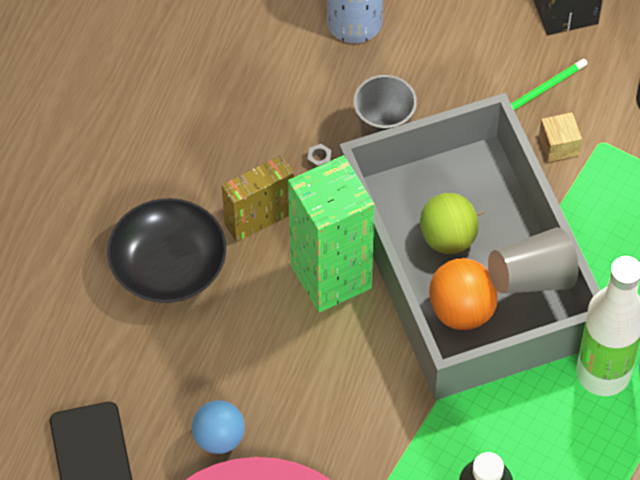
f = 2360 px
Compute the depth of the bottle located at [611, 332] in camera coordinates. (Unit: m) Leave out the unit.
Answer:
2.45
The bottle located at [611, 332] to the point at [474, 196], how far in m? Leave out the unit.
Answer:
0.31
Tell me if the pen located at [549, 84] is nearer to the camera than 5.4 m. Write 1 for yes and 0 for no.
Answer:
1
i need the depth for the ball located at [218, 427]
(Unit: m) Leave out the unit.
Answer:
2.49
